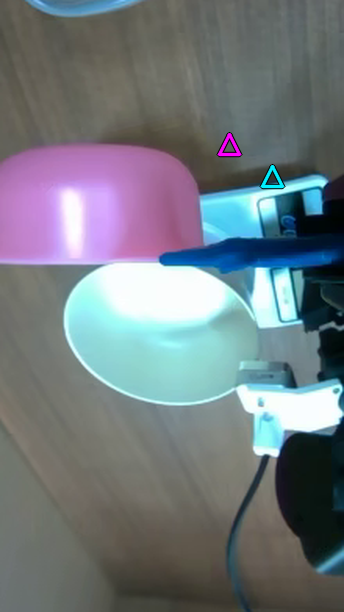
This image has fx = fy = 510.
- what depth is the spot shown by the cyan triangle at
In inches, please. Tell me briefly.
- Depth: 16.9 inches.
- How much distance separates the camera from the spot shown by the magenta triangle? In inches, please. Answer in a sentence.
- I'd estimate 16.4 inches.
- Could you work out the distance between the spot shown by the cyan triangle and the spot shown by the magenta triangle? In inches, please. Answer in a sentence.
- It's about 1.9 inches.
